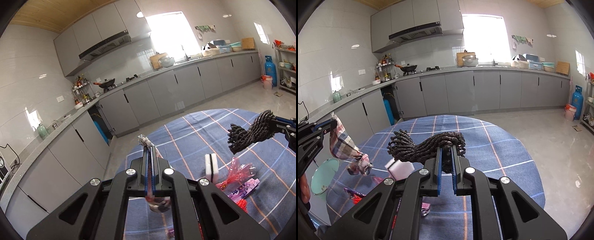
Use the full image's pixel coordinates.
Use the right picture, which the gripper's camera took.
From where the camera sits, does pixel (467, 35) lie nearer than pixel (514, 70)?
A) Yes
B) No
B

How much farther than pixel (421, 186) is pixel (487, 76) from the camera?
A) 148 cm
B) 292 cm
C) 75 cm
A

Find how much deeper pixel (473, 95) is than pixel (399, 124) in this image.
A) 122 cm
B) 173 cm
A

Does pixel (405, 67) fall at a range of less than 100 cm from the camera?
A) Yes
B) No
B

